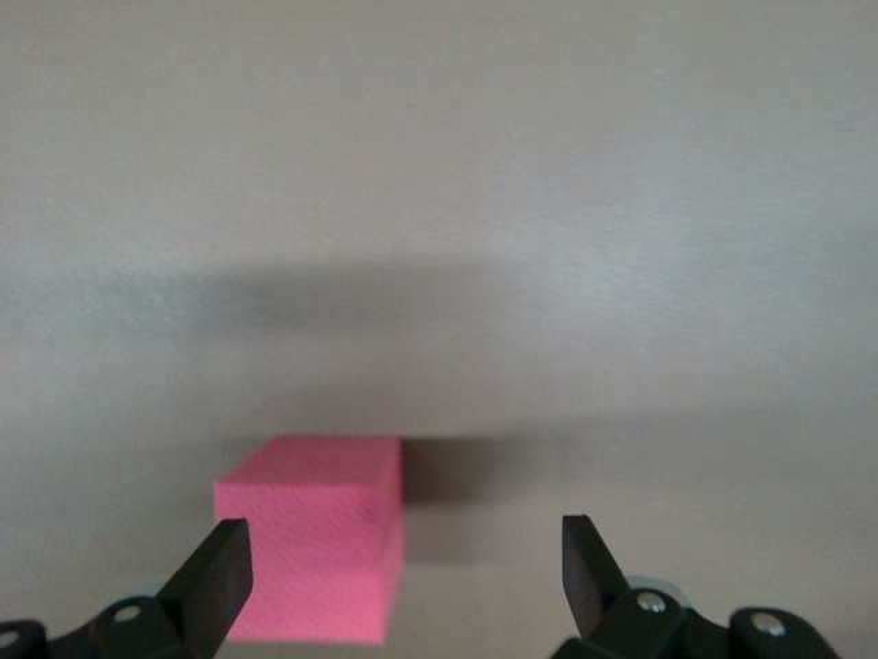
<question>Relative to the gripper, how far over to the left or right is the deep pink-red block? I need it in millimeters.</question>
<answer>Left: 32 mm.</answer>
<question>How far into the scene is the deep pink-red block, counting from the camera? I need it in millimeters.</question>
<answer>About 185 mm.</answer>
